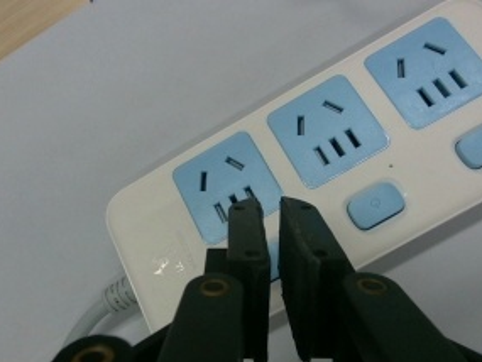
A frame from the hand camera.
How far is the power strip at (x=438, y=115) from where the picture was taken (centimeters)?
12.7 centimeters
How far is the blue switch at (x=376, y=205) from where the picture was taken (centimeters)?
12.4 centimeters
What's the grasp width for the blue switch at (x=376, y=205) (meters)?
0.012 meters
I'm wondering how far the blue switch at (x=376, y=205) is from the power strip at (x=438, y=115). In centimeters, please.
3.9 centimeters
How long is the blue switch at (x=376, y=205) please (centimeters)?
1.8 centimeters
